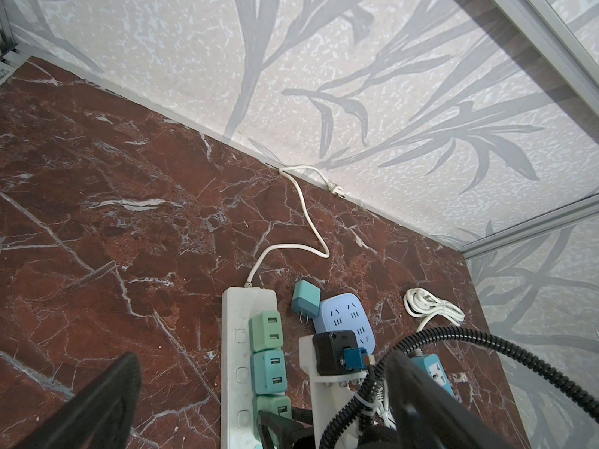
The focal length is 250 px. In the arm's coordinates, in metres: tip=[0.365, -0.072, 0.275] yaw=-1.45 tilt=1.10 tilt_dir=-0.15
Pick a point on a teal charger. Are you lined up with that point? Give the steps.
Teal charger: at (268, 360)
Where the gripper would land, going straight down: (155, 387)
Error right in the picture ≈ 0.107 m
Error up in the picture ≈ 0.023 m
Picture right, in the arm's axes = (cos(yaw), sin(yaw)) = (cos(-1.45), sin(-1.45)) = (0.121, -0.993)
Picture up, in the arm's axes = (-sin(yaw), cos(yaw)) = (0.993, 0.121)
Move = error right * picture right + error up * picture up = 0.107 * (0.121, -0.993) + 0.023 * (0.993, 0.121) = (0.036, -0.103) m
New position = tip + move = (0.365, -0.072) + (0.036, -0.103) = (0.401, -0.175) m
Distance to move = sqrt(0.036^2 + (-0.103)^2) = 0.109 m
Lined up (within 0.02 m)? 0.109 >= 0.02, so no
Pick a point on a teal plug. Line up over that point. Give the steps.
Teal plug: at (307, 293)
Where the gripper would land, going straight down: (155, 387)
Error right in the picture ≈ 0.209 m
Error up in the picture ≈ 0.124 m
Picture right, in the arm's axes = (cos(yaw), sin(yaw)) = (cos(-1.45), sin(-1.45)) = (0.121, -0.993)
Picture up, in the arm's axes = (-sin(yaw), cos(yaw)) = (0.993, 0.121)
Move = error right * picture right + error up * picture up = 0.209 * (0.121, -0.993) + 0.124 * (0.993, 0.121) = (0.148, -0.193) m
New position = tip + move = (0.365, -0.072) + (0.148, -0.193) = (0.513, -0.265) m
Distance to move = sqrt(0.148^2 + (-0.193)^2) = 0.243 m
Lined up before moving (within 0.02 m)? 0.243 >= 0.02, so no
